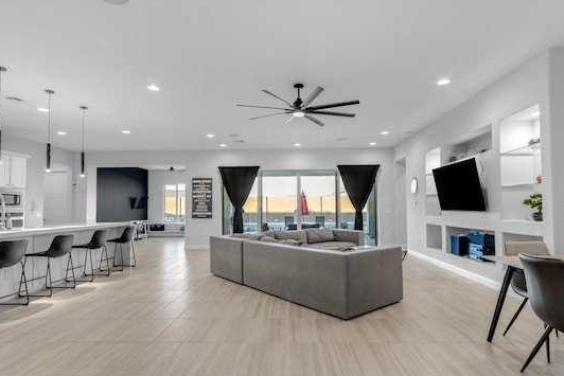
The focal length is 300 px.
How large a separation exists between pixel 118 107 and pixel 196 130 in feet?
6.25

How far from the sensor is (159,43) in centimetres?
337

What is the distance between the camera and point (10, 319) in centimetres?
344

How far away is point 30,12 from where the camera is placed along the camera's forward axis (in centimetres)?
283

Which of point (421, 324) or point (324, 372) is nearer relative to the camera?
point (324, 372)

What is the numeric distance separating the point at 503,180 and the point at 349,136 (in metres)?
3.83

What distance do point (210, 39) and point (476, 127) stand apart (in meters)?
4.33

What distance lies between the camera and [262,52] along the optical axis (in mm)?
3529

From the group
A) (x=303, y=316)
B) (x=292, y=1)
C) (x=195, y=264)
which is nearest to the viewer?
(x=292, y=1)

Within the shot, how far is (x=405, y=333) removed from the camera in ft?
9.51

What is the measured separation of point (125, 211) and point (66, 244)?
820 centimetres

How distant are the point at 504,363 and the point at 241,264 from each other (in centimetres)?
357

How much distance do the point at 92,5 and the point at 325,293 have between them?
3.68 metres

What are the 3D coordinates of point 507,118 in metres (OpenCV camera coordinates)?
(3.23, -0.99, 4.16)

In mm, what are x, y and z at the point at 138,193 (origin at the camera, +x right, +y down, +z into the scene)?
(-6100, 258, 12807)

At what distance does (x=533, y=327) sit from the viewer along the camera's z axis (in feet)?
9.67

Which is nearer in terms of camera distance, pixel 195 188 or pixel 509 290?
pixel 509 290

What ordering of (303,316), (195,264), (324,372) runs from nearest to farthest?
(324,372) → (303,316) → (195,264)

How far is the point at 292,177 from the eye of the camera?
9.29 m

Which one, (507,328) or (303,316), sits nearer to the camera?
(507,328)

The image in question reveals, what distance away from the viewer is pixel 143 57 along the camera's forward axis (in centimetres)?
366

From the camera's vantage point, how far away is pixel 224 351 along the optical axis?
2.60 metres

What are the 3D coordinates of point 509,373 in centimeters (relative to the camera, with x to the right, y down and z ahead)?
(174, 142, 215)
